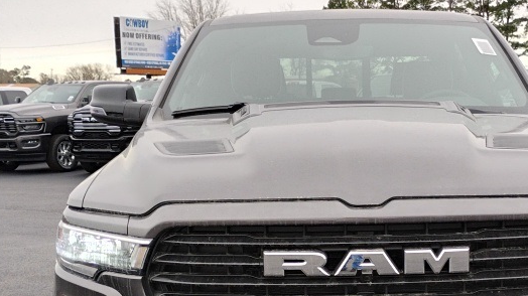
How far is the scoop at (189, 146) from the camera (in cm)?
346.4
